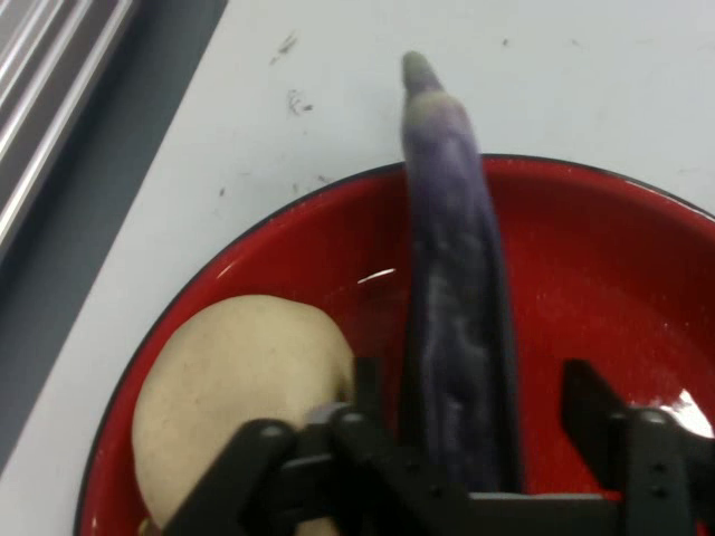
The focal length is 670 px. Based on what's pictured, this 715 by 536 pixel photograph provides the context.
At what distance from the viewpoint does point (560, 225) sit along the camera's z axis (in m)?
0.242

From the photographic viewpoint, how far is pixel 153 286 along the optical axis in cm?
28.4

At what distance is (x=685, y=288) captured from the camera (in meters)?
0.226

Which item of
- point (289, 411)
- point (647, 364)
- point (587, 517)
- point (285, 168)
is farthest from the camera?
point (285, 168)

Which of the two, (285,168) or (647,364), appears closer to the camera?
(647,364)

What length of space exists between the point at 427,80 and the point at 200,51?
12.1cm

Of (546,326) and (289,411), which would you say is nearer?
(289,411)

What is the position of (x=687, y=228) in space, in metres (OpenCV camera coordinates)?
(0.107, -0.013, 0.221)

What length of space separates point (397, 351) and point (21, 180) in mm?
212

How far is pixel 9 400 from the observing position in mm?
285

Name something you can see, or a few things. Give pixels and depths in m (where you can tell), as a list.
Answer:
- eggplant (453,292)
- beige potato (241,390): 0.187 m

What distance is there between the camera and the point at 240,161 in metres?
0.305

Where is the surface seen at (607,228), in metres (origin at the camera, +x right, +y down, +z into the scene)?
(0.086, -0.013, 0.235)

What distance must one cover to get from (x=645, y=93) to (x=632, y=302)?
10.2 centimetres

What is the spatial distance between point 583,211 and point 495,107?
7.9 centimetres

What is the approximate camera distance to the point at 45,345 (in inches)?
11.52

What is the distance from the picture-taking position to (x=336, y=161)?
297 mm

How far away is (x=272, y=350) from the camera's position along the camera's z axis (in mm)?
192
